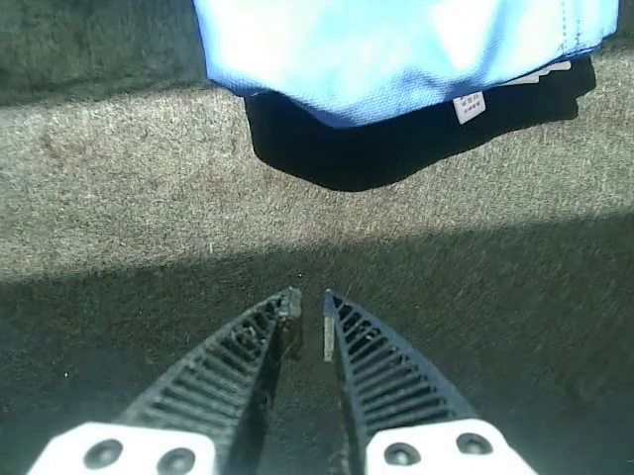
Q: What distance separates the spot at 484,222 from the camera?
A. 23 cm B. 6 cm C. 12 cm
A: A. 23 cm
Q: What distance is the spot at 446,256 from the camera at?
A. 34 cm B. 50 cm C. 15 cm D. 23 cm
A: D. 23 cm
Q: Does the gap between the lens and the spot at 486,381 exceed 50 cm?
A. Yes B. No
A: B. No
Q: quick q: the spot at 616,346 under 60 cm from the cam?
A. Yes B. No
A: A. Yes
Q: The spot at 248,263 — depth?
A. 22 cm B. 33 cm
A: A. 22 cm
Q: What's the spatial distance between the spot at 486,381 and the spot at 484,222?
A. 8 cm B. 6 cm
A: A. 8 cm
